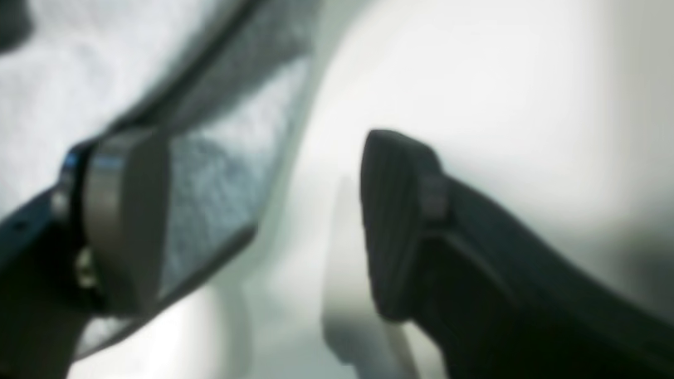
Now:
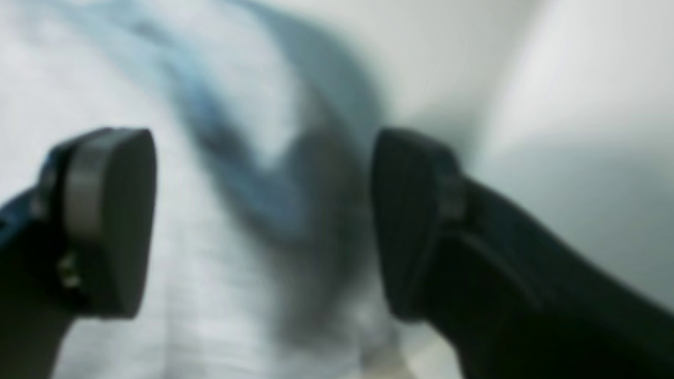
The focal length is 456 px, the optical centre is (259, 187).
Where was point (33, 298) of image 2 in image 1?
on the gripper
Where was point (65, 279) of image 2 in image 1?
on the gripper
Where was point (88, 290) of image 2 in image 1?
on the gripper
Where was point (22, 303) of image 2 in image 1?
on the gripper
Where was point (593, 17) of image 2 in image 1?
out of view
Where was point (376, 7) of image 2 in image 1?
out of view
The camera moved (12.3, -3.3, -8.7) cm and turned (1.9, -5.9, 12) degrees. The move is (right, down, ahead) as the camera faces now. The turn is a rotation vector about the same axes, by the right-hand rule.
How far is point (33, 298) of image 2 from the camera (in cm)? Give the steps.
Same point in image 1: it moves with the camera, so can't triangulate
Depth: about 7.7 cm
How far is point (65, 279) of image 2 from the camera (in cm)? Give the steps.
Same point in image 1: it moves with the camera, so can't triangulate
Depth: about 8.4 cm
